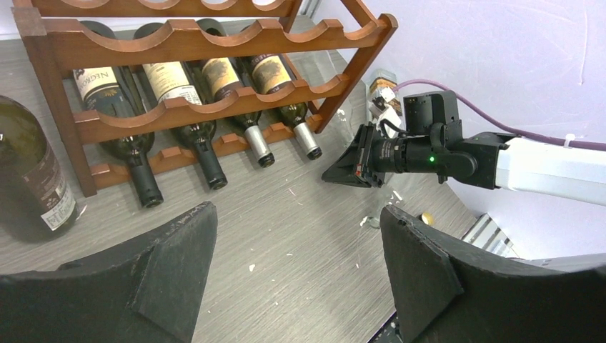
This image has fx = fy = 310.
Q1. Which wording, farther from or closer to, turns 'the scalloped rail seen at (101,128) is ___ the lens than the green wine bottle seen at (226,78)' into a correct statement?
A1. closer to

Q2. If the gripper were directly over the green wine bottle seen at (226,78) but should be over the scalloped rail seen at (101,128), which way should it shift to correct the error, right or left?
A2. left

Q3. Dragging a cursor across the photo from the right edge to the left edge, which would it pass first, the green wine bottle seen at (226,78) or the scalloped rail seen at (101,128)?
A3. the green wine bottle

Q4. If a robot cleared objects in order of distance from the camera, nearest first, would the green wine bottle seen at (226,78) be cleared before the scalloped rail seen at (101,128)?
A4. no

